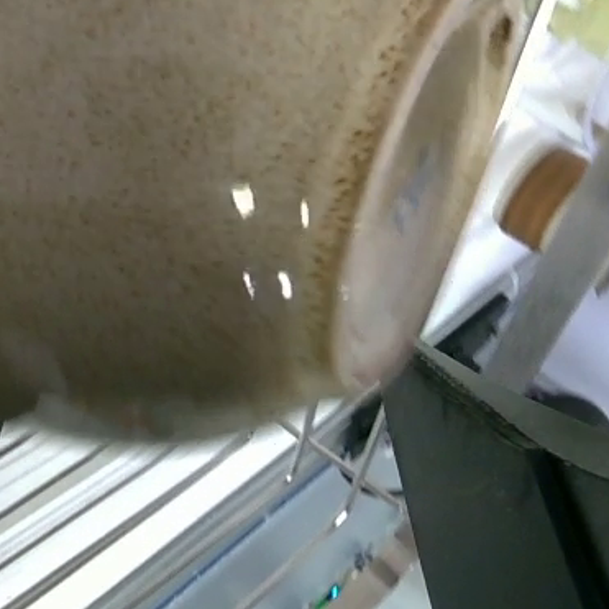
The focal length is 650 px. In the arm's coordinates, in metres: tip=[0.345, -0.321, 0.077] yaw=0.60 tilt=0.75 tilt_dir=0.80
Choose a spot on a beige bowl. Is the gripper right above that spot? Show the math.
Beige bowl: pixel (112, 150)
Going straight down, the gripper lands at: (52, 214)
Error right in the image ≈ -0.030 m, after correcting for the viewing angle (in raw pixels, the point is right of the landing spot)
Error up in the image ≈ 0.076 m
Image right, in the arm's axes = (cos(yaw), sin(yaw)) = (cos(0.60), sin(0.60)) = (0.825, 0.565)
Image up, in the arm's axes = (-sin(yaw), cos(yaw)) = (-0.565, 0.825)
Move = error right × image right + error up × image up = -0.030 × (0.825, 0.565) + 0.076 × (-0.565, 0.825) = (-0.068, 0.046) m
Goal = tip + move = (0.345, -0.321) + (-0.068, 0.046) = (0.277, -0.275) m
Length of the move = √((-0.068)² + 0.046²) = 0.082 m
Lined up (within 0.02 m)? 0.082 ≥ 0.02, so no
